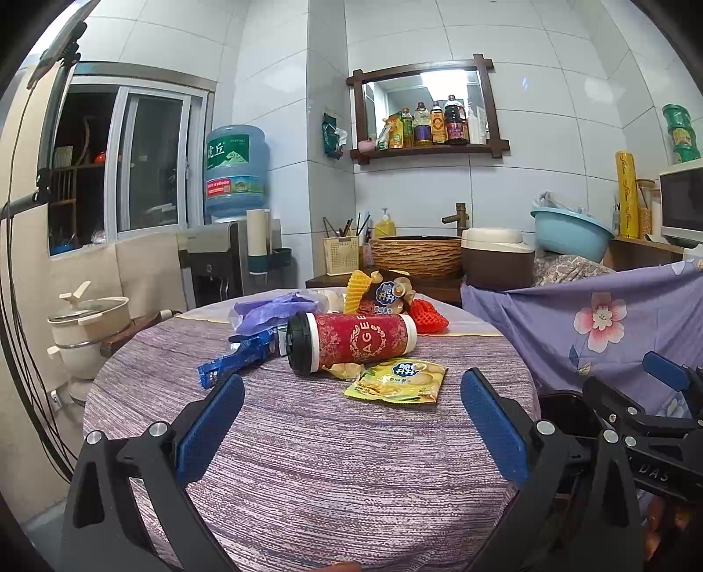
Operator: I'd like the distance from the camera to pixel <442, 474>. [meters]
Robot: 0.187 meters.
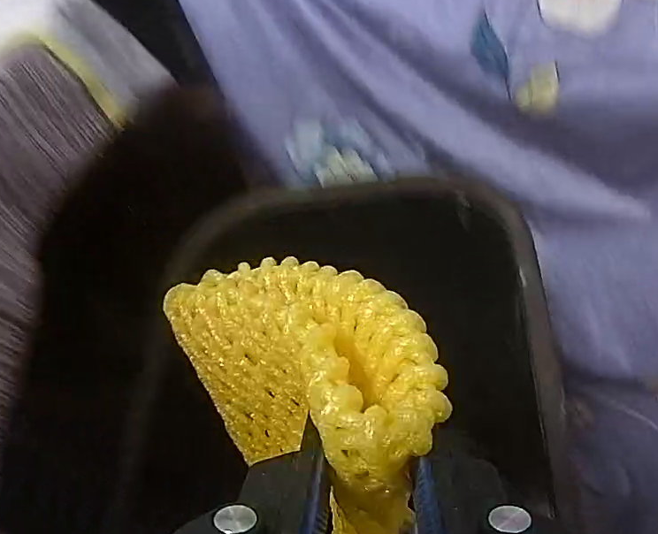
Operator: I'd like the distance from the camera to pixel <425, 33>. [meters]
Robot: 0.385 meters.
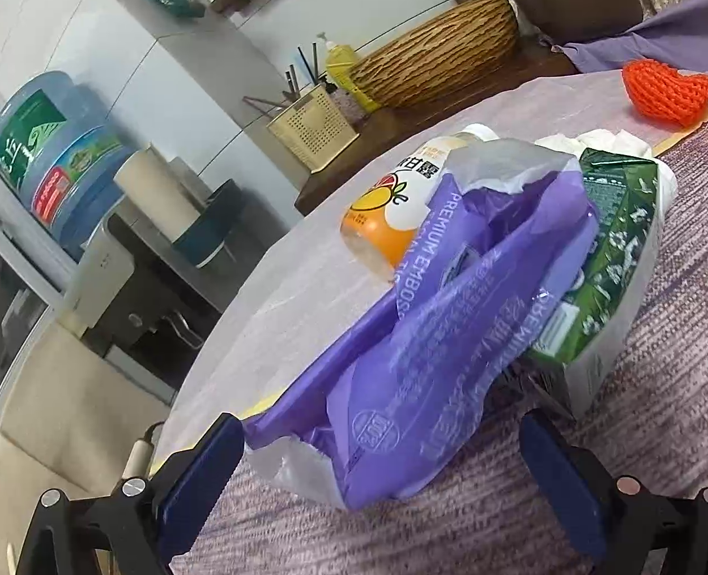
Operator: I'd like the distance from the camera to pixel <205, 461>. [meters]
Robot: 0.083 meters.
